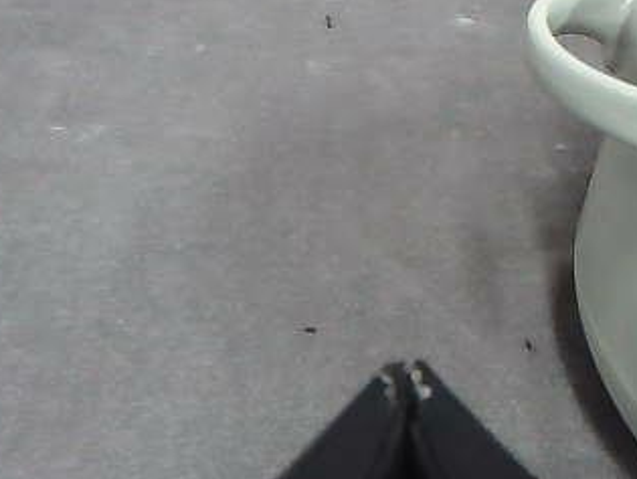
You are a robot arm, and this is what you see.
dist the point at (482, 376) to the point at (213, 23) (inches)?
I'd say 11.1in.
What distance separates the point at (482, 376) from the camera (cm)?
29.3cm or so.
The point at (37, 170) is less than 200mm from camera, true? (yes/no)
no
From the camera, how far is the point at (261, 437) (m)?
I'd say 0.273m.
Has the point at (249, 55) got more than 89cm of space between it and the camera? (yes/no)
no
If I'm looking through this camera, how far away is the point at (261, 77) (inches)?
17.7in, roughly.
